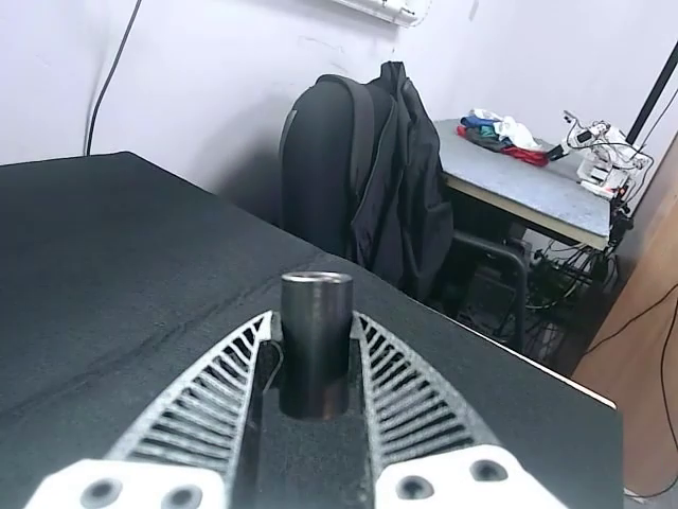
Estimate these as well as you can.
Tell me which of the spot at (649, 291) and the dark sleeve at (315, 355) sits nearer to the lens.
the dark sleeve at (315, 355)

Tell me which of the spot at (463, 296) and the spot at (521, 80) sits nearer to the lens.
the spot at (463, 296)

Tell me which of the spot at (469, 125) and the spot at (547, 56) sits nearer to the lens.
the spot at (469, 125)

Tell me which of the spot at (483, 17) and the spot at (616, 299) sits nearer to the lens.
the spot at (616, 299)

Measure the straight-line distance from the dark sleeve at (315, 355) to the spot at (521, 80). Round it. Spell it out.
one hundred ninety-six centimetres

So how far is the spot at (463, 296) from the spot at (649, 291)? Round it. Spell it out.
forty centimetres

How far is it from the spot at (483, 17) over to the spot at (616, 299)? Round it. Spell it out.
ninety-seven centimetres

